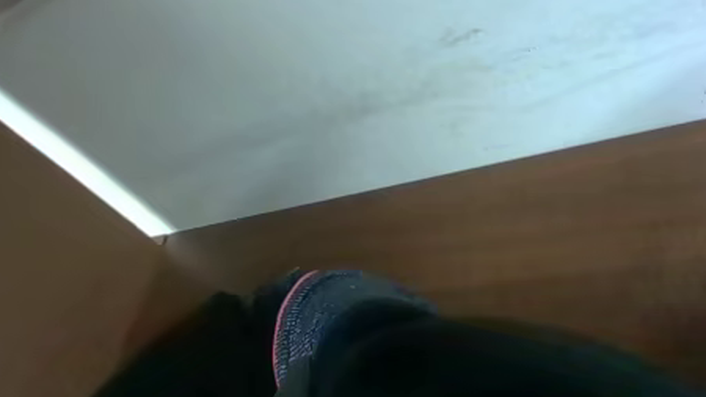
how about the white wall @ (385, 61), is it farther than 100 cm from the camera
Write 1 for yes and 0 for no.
0
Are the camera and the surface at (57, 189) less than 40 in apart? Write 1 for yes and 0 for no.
1
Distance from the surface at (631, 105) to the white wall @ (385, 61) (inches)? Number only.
9.4
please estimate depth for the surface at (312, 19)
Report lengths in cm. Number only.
46.5
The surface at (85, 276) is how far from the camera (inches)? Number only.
25.4
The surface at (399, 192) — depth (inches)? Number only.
24.3
